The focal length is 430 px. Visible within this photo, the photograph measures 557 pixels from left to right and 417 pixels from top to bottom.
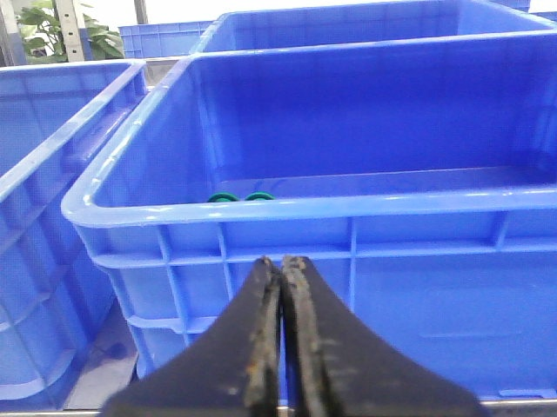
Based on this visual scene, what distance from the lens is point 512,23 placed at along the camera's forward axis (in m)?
0.534

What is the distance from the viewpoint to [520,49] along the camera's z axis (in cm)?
45.0

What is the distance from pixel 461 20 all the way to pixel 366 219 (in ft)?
2.081

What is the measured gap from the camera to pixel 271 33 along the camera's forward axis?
0.737 metres

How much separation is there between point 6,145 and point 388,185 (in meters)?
0.438

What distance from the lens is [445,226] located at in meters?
0.210

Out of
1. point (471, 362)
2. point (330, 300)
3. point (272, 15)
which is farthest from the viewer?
point (272, 15)

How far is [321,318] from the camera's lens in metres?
0.080

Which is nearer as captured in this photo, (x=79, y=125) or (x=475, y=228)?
(x=475, y=228)

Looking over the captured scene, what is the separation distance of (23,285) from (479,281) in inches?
10.18

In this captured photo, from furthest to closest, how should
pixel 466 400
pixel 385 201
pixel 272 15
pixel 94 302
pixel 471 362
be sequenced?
1. pixel 272 15
2. pixel 94 302
3. pixel 471 362
4. pixel 385 201
5. pixel 466 400

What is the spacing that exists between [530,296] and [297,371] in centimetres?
20.7

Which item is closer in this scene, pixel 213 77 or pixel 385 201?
pixel 385 201

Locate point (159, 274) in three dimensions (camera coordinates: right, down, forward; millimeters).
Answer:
(-63, 44, 227)

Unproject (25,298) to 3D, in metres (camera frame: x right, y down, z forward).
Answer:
(-0.151, 0.064, 0.259)

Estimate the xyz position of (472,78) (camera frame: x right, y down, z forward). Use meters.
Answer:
(0.207, -0.121, 0.463)

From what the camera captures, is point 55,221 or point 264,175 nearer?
point 55,221

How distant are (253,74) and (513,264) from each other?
0.333 meters

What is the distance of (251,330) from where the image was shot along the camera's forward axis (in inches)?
3.02

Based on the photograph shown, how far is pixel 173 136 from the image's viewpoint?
0.380 metres

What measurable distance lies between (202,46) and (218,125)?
0.113m

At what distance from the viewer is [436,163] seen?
51.2 cm

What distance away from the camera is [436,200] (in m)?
0.201
